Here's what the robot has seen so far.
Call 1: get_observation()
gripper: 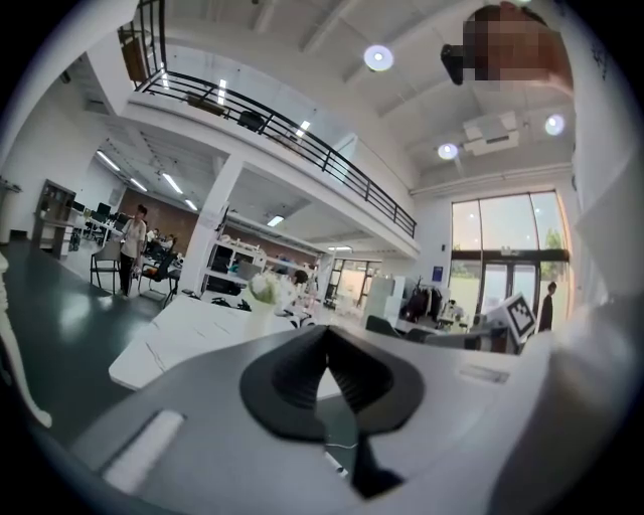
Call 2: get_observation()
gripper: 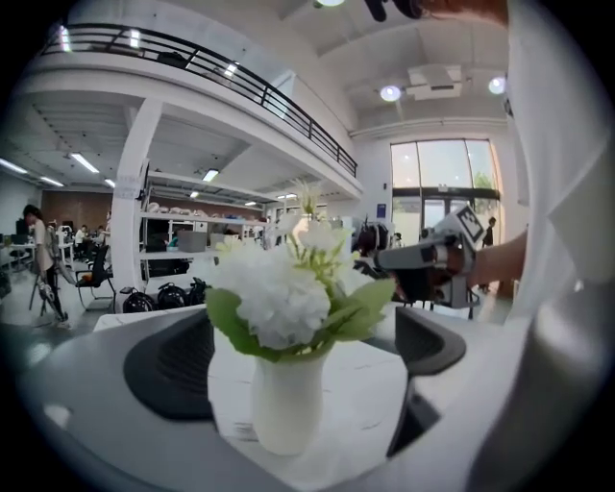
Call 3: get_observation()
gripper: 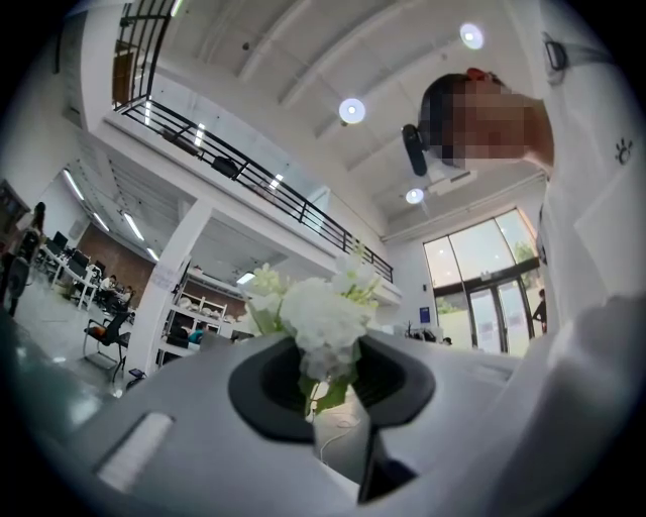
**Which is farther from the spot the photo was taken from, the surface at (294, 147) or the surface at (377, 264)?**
surface at (377, 264)

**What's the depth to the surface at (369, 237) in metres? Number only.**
5.04

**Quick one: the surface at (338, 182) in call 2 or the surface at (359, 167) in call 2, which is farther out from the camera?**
surface at (359, 167) in call 2

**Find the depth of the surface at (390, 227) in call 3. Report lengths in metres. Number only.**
5.94

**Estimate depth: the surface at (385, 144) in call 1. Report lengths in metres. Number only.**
4.02

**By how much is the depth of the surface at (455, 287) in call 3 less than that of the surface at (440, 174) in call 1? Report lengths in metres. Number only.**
0.76

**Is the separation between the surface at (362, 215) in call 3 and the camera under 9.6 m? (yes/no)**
Yes.

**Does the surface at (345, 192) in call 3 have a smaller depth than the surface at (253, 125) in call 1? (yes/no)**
No.

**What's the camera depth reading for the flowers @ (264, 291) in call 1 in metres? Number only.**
0.41

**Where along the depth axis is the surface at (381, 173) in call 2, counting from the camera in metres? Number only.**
4.37

